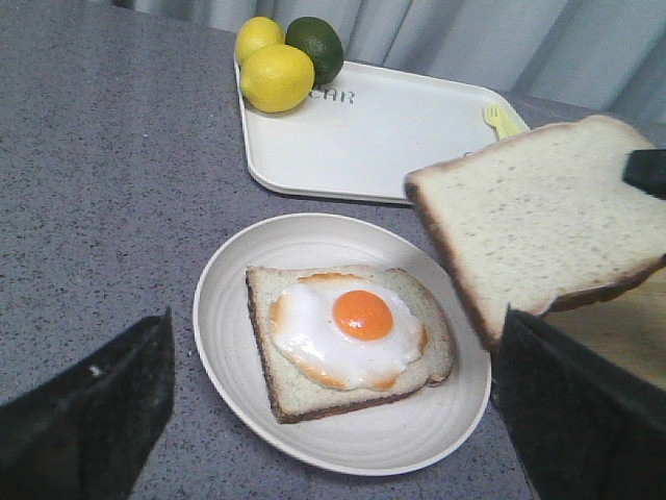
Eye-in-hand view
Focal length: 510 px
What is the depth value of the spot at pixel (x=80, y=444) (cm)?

7.2 cm.

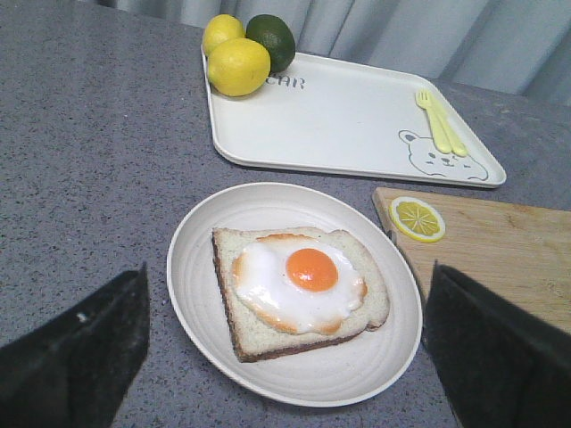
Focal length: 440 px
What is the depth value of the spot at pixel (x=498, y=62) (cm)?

82.3 cm.

